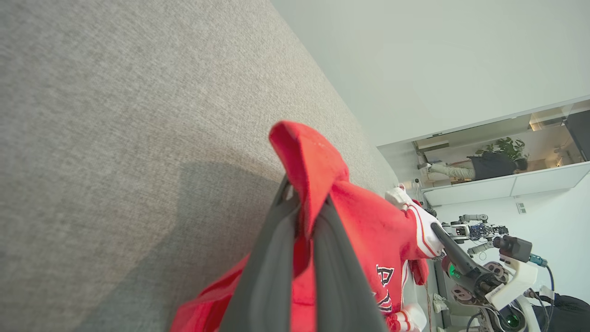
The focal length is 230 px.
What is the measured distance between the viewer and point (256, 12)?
205 mm

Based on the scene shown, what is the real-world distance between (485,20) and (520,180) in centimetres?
292.7

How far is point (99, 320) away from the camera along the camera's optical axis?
0.077m

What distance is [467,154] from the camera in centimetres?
356.5

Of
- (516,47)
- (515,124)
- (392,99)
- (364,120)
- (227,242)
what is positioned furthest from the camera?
(515,124)

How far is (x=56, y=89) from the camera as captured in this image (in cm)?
7.8

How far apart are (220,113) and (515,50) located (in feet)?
2.462

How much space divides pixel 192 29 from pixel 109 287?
13.9cm

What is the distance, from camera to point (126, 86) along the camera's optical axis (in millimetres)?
98

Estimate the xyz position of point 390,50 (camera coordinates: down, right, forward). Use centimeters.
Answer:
(-29.1, 25.2, 58.4)

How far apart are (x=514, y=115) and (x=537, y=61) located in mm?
201

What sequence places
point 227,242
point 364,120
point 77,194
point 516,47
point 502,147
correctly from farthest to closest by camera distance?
point 502,147, point 364,120, point 516,47, point 227,242, point 77,194

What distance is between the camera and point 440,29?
0.520m

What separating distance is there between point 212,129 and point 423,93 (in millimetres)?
734

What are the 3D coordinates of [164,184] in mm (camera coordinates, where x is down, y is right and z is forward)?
(11, -60, 104)

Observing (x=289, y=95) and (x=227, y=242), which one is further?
(x=289, y=95)

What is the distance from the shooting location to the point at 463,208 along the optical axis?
2.974 meters

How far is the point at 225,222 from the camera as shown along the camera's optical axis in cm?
12.6

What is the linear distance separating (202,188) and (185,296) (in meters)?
0.051

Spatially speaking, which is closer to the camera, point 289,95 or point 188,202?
point 188,202

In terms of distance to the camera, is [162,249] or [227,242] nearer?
[162,249]

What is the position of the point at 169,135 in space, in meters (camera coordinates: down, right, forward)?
(-0.013, -0.061, 0.110)

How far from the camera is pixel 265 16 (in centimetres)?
21.8
